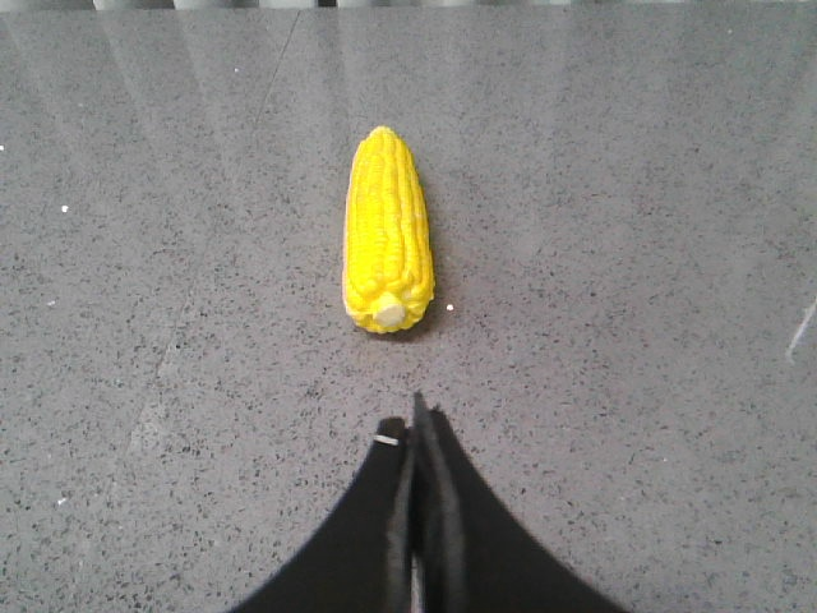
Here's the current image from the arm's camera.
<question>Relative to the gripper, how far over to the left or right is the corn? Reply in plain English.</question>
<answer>Best guess: 1.3 centimetres to the left.</answer>
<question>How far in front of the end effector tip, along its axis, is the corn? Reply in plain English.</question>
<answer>21.1 centimetres forward.</answer>
